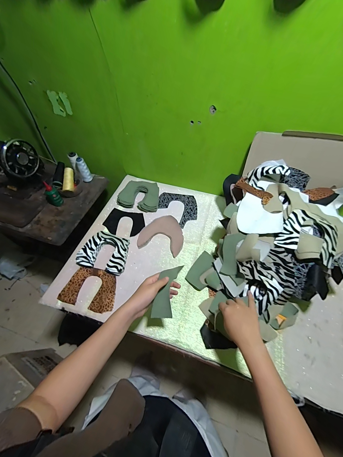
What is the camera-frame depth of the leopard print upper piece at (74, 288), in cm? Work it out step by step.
Edges: (60, 291), (113, 307)
Physical span across the line of sight ~ 17.7 cm
Span in the image = sqrt((113 - 60)**2 + (307 - 291)**2) = 55 px
Focal length ~ 190 px
Distance = focal length * physical span / span in the image = 190 * 17.7 / 55 = 61.1 cm
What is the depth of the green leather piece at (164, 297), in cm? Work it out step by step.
Edges: (171, 268), (160, 319)
Physical span across the line of sight ~ 12.7 cm
Span in the image = sqrt((171 - 160)**2 + (319 - 268)**2) = 52 px
Distance = focal length * physical span / span in the image = 190 * 12.7 / 52 = 46.4 cm
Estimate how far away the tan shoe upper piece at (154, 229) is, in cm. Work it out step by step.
Edges: (137, 238), (183, 238)
Physical span across the line of sight ~ 17.6 cm
Span in the image = 183 - 137 = 46 px
Distance = focal length * physical span / span in the image = 190 * 17.6 / 46 = 72.7 cm
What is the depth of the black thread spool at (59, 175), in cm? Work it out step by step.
Edges: (60, 161), (56, 188)
Physical span across the line of sight ~ 11.4 cm
Span in the image = sqrt((60 - 56)**2 + (188 - 161)**2) = 27 px
Distance = focal length * physical span / span in the image = 190 * 11.4 / 27 = 80.2 cm
